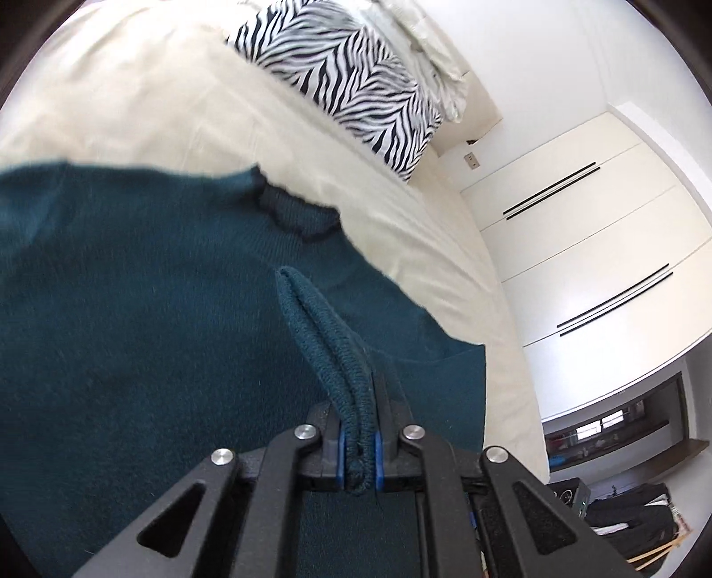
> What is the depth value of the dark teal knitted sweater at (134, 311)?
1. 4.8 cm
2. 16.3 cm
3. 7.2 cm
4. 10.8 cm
4
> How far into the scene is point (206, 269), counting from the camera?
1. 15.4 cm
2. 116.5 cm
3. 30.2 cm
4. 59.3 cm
1
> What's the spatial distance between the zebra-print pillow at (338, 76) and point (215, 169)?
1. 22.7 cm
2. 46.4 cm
2
